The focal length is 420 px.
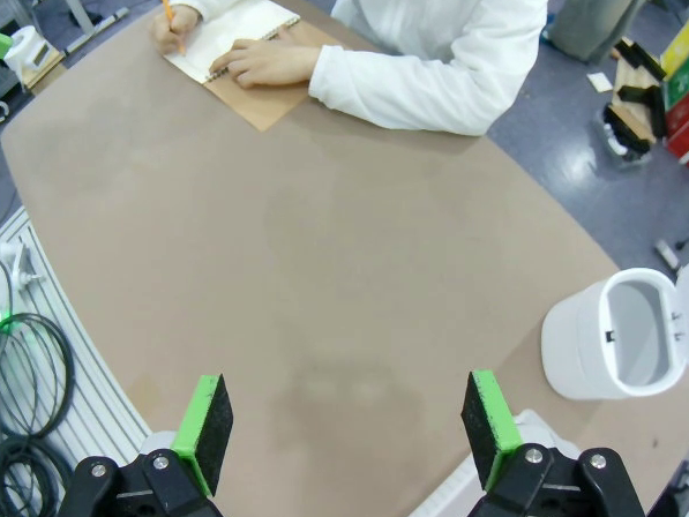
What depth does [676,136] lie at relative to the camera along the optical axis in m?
1.571

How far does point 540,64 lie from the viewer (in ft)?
5.916

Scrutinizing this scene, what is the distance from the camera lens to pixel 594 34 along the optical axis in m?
1.599

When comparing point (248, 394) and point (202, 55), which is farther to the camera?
point (202, 55)

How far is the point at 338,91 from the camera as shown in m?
0.525

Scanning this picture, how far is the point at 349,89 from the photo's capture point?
521mm

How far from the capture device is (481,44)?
48.6 cm

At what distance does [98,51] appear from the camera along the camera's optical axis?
63.1 cm

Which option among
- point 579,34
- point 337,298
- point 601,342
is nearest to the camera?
point 601,342

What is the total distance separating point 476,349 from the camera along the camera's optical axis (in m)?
0.476

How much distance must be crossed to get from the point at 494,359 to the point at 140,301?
444mm

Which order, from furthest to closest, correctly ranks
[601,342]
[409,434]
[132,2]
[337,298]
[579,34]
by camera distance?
[132,2], [579,34], [337,298], [409,434], [601,342]

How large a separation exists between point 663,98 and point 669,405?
2.050 m

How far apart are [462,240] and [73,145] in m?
0.609

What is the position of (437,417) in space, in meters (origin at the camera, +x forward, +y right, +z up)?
(0.451, 0.107, -0.182)

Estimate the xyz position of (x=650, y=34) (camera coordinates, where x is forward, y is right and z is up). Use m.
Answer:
(1.987, 2.047, 1.536)

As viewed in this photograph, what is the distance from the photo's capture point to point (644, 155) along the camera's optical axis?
1.516 metres

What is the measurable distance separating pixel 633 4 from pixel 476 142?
171.5 cm

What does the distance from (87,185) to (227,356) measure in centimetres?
34.1

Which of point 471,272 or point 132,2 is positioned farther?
point 132,2

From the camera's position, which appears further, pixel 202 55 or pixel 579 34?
pixel 579 34

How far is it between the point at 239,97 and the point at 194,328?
34.1cm

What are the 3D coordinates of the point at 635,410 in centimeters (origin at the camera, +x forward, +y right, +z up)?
(44.8, 39.6, -20.5)
